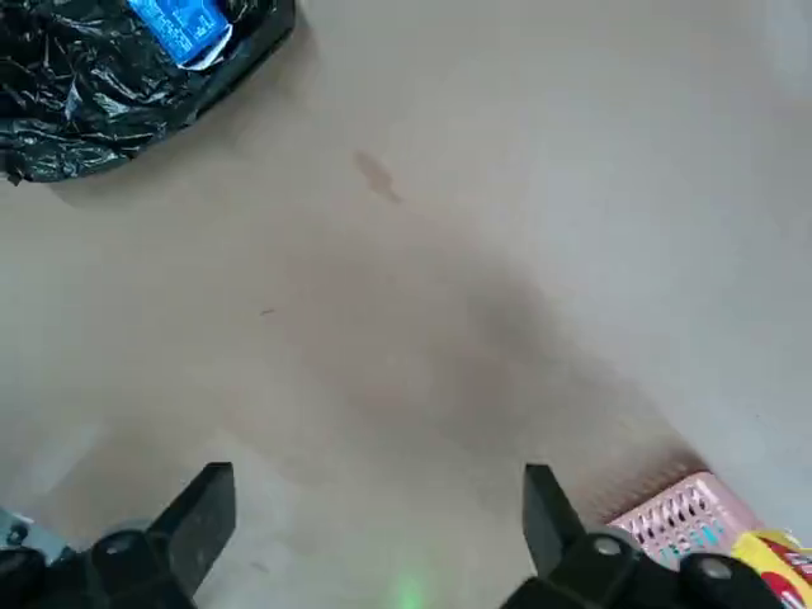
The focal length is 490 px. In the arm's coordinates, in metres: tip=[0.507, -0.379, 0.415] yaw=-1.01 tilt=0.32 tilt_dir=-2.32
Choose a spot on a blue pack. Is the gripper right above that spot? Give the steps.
Blue pack: pixel (190, 28)
Going straight down, the gripper lands at: (373, 197)
Gap right in the image ≈ -0.146 m
Gap up in the image ≈ 0.158 m
Image right, in the arm's axes = (cos(yaw), sin(yaw)) = (cos(-1.01), sin(-1.01)) = (0.532, -0.847)
Image up, in the arm's axes = (-sin(yaw), cos(yaw)) = (0.847, 0.532)
Move = gap right × image right + gap up × image up = -0.146 × (0.532, -0.847) + 0.158 × (0.847, 0.532) = (0.056, 0.208) m
Target = tip + move = (0.507, -0.379) + (0.056, 0.208) = (0.563, -0.171) m
Length of the move = √(0.056² + 0.208²) = 0.215 m
Lined up (within 0.02 m)? 0.215 ≥ 0.02, so no
